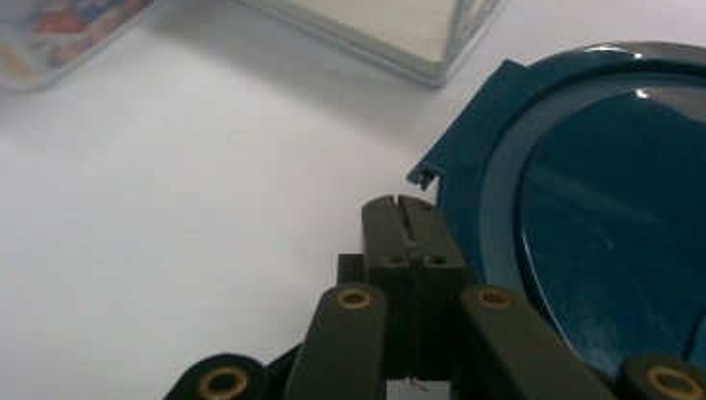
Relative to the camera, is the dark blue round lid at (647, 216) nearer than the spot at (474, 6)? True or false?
true
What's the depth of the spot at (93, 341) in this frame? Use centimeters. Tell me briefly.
Relative to the camera, the spot at (93, 341) sits at a depth of 15 centimeters.
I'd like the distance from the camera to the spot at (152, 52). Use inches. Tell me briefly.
In this image, the depth of the spot at (152, 52) is roughly 9 inches.
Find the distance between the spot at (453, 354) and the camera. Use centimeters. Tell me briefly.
The distance from the camera to the spot at (453, 354) is 8 centimeters.
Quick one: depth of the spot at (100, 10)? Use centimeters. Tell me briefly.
Measured from the camera, the spot at (100, 10) is 22 centimeters away.
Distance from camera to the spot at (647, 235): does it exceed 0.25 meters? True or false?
false
